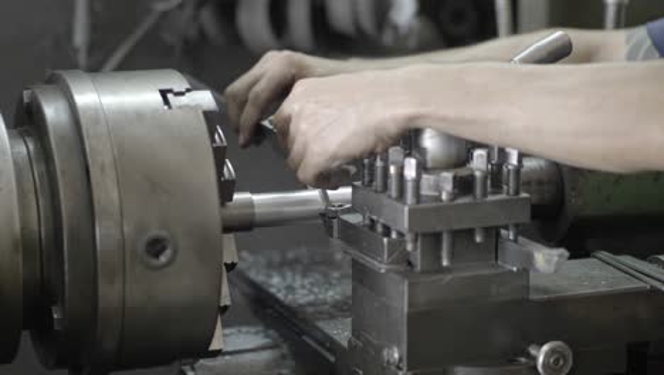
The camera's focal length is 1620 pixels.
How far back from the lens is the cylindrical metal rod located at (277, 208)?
4.0 ft.
